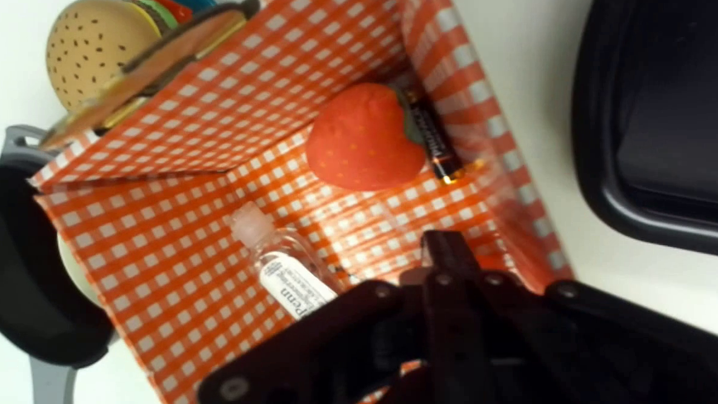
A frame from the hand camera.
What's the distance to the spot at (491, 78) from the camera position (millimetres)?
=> 211 mm.
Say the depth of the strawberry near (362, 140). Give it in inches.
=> 7.5 in, roughly.
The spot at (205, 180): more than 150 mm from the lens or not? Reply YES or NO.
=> YES
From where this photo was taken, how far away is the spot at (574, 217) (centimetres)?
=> Its depth is about 21.6 cm.
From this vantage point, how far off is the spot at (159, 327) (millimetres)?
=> About 199 mm from the camera.
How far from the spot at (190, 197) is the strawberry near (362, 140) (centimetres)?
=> Roughly 10.3 cm.
